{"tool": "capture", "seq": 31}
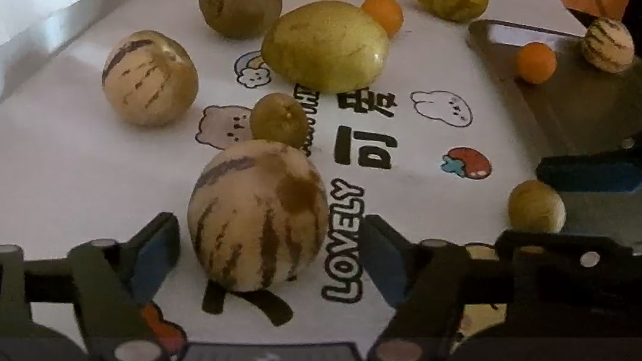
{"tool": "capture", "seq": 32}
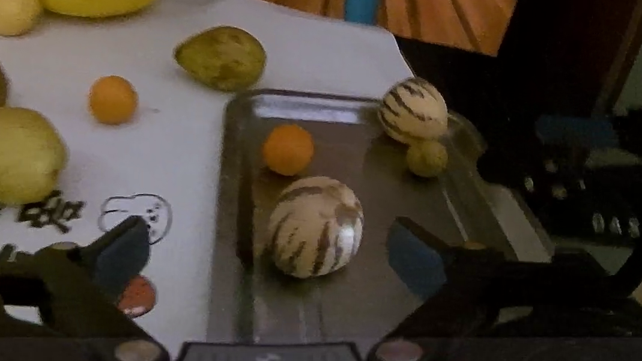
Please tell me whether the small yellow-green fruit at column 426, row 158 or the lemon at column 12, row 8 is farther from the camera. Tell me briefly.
The lemon, by depth.
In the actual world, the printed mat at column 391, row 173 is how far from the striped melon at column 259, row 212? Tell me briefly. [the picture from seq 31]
Best guess: 10.0 centimetres.
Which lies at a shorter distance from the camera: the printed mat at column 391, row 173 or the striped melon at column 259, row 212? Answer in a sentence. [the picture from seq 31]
It looks like the striped melon is nearer.
